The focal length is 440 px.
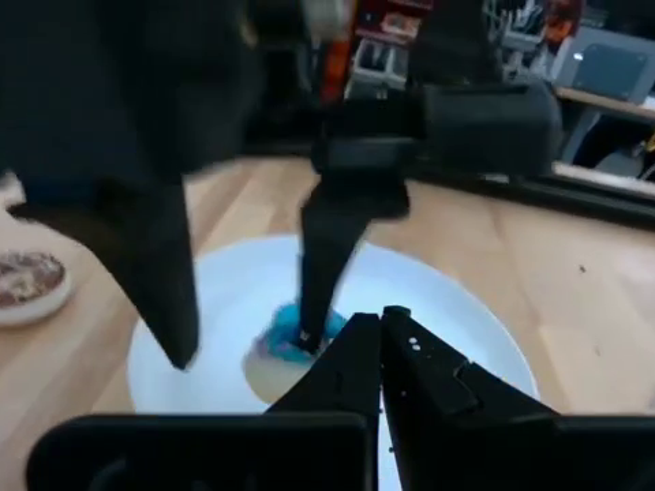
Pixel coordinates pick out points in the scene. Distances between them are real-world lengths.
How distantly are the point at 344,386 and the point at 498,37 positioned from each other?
447 mm

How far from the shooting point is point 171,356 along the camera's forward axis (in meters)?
0.159

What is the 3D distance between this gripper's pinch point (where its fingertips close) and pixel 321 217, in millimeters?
38

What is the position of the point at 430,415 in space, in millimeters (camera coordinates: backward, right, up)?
(-64, 15, -25)

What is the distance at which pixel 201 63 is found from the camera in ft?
0.222

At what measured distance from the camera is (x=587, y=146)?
7.894 ft

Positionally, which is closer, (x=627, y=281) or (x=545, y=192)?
(x=627, y=281)

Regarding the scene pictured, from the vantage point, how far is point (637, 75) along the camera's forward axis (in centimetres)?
173.5

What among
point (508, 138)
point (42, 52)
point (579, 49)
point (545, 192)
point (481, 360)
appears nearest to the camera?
point (42, 52)

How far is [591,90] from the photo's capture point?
178.9cm

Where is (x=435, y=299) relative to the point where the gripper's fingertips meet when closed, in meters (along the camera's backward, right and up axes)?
(-0.166, 0.056, -0.015)

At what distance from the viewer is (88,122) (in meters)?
0.072

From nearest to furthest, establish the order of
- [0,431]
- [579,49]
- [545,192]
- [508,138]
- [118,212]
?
[508,138] < [118,212] < [0,431] < [545,192] < [579,49]

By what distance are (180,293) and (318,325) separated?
49 mm

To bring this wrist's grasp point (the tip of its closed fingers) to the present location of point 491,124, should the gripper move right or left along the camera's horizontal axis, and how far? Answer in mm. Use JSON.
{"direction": "right", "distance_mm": 27}

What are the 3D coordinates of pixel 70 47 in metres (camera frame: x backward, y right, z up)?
(-0.064, -0.037, 0.029)

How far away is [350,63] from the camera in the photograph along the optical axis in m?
2.011

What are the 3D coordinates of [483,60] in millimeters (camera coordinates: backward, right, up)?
(-397, 142, 168)

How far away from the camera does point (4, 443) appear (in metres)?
0.171

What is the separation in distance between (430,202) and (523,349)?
0.636 feet

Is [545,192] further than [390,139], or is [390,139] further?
[545,192]

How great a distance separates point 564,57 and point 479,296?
6.140 ft

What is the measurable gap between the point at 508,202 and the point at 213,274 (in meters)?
0.337

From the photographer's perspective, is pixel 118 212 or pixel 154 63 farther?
pixel 118 212

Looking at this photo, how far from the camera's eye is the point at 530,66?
178.6 centimetres

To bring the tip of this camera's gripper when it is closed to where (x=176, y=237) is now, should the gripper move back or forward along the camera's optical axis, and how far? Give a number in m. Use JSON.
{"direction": "forward", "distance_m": 0.040}

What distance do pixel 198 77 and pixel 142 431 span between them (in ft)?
0.178
